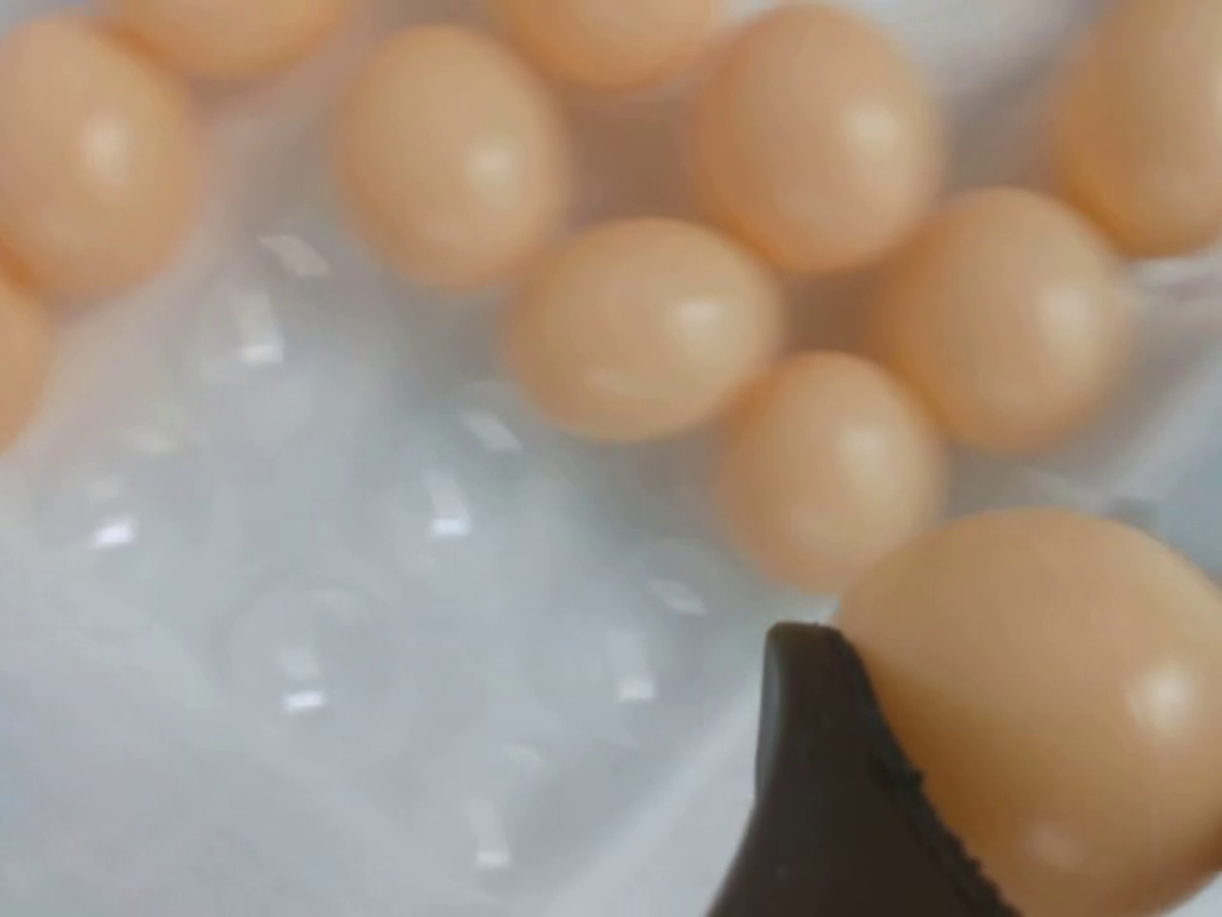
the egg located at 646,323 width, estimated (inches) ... 1.9
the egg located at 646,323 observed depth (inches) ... 8.1
